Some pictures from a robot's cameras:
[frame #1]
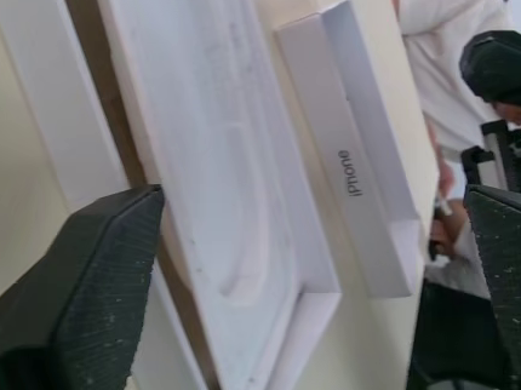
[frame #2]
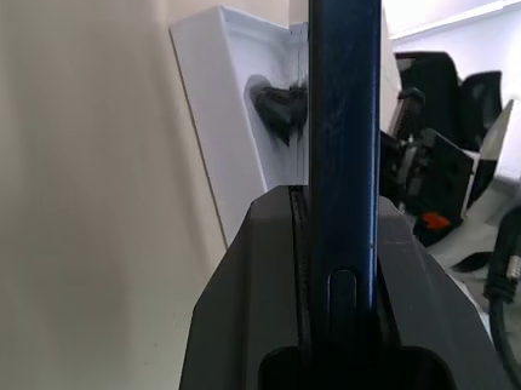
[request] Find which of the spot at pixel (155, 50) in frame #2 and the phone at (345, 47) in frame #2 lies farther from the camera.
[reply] The spot at pixel (155, 50) in frame #2 lies farther out.
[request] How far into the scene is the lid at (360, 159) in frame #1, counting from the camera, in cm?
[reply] Looks like 29.7 centimeters.
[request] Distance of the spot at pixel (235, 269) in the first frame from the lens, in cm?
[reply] About 16.9 centimeters.
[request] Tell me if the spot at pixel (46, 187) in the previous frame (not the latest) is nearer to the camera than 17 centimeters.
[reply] yes
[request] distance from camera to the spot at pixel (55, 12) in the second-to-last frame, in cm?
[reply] Roughly 10.8 centimeters.
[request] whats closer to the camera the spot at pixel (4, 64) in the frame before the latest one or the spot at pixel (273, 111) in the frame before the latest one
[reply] The spot at pixel (4, 64) in the frame before the latest one is closest.
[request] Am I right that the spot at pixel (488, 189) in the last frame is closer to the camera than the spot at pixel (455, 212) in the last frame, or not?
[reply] yes
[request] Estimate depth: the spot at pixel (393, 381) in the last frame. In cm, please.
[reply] The depth is 6.3 centimeters.
